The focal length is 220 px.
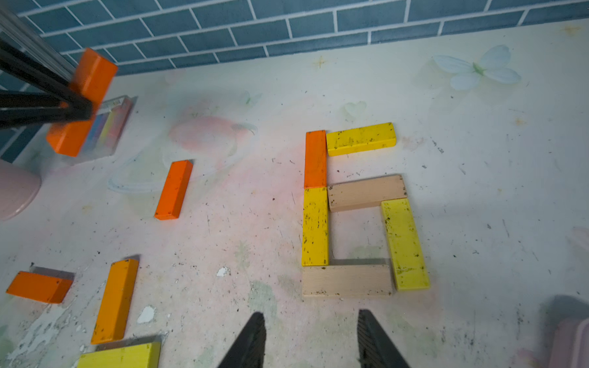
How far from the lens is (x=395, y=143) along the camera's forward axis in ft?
0.961

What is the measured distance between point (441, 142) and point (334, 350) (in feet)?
0.865

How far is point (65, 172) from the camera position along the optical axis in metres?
0.454

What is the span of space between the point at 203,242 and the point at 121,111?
36.9 cm

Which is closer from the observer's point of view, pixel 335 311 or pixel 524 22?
pixel 335 311

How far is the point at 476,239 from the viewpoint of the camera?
22.1 cm

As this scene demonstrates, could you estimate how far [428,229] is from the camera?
238mm

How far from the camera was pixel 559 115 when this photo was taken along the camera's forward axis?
26.3cm

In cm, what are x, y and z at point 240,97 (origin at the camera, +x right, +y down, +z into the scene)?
(-10.0, -15.2, 43.3)

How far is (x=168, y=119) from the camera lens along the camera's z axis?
0.457 meters

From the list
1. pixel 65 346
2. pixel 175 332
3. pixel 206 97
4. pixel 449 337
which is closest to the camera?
pixel 449 337

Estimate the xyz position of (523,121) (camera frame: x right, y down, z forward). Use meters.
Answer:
(0.292, -0.074, 0.270)

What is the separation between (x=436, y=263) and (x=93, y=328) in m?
0.411

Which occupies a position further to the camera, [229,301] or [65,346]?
[65,346]

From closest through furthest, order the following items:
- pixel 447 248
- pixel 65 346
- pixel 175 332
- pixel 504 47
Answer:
1. pixel 447 248
2. pixel 175 332
3. pixel 65 346
4. pixel 504 47

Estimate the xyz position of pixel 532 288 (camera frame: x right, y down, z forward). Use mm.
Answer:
(221, 90, 190)

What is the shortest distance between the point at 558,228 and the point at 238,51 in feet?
1.927

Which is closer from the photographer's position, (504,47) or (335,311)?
(335,311)

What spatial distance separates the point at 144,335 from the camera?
10.20 inches

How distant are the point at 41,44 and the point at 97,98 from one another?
2.012ft

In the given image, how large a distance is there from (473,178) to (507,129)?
8.5cm

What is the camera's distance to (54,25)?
538 millimetres

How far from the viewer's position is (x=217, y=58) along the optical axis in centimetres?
53.4
